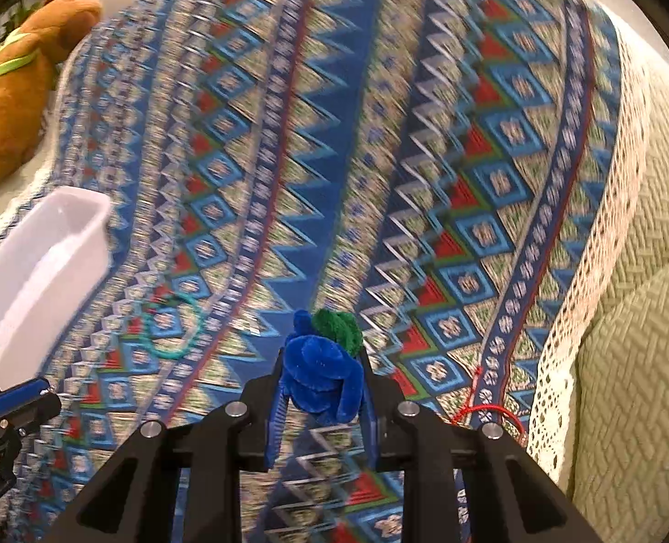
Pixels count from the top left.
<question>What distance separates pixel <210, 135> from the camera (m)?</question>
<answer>The camera is 0.195 metres from pixel <210, 135>.</answer>
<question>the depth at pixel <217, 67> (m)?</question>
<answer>0.169 metres.</answer>
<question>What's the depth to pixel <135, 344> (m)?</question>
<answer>About 0.178 metres.</answer>
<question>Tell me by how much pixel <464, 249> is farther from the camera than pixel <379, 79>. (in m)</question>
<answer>Pixel <464, 249> is 0.028 metres farther back.</answer>
